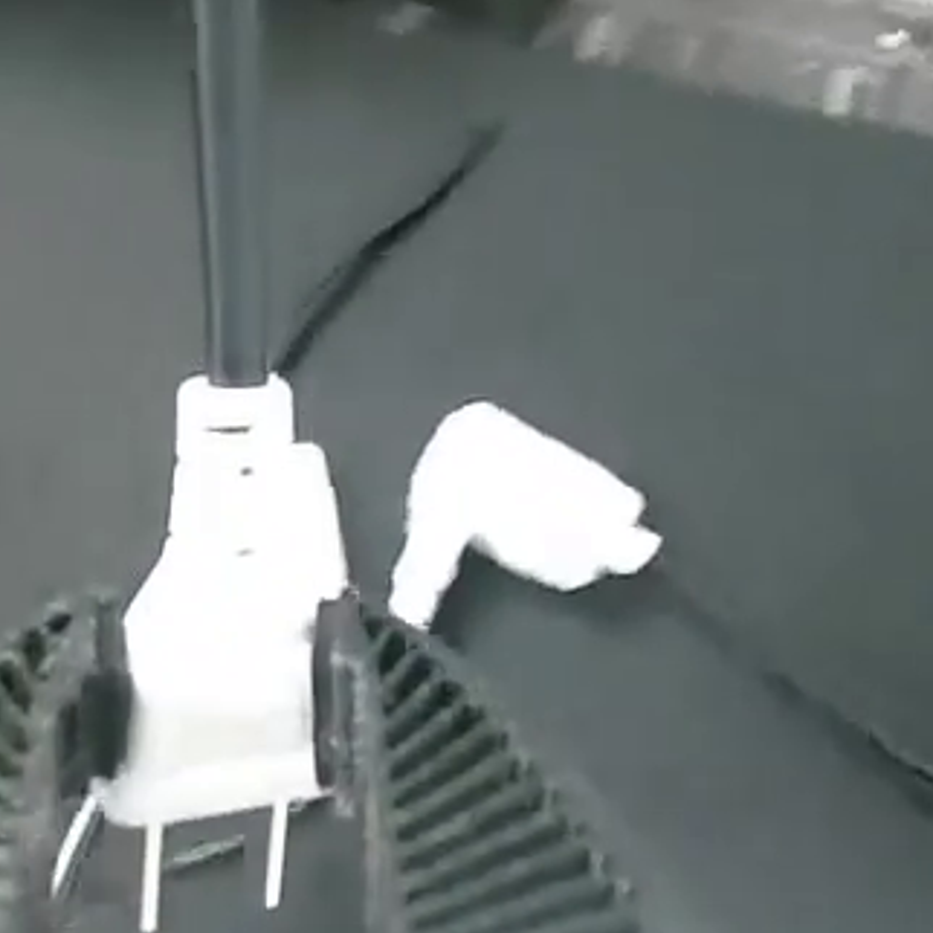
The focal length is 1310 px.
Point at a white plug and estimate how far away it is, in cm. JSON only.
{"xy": [502, 491], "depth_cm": 30.7}
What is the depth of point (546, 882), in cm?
9.2
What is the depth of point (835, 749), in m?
0.300
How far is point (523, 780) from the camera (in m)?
0.101
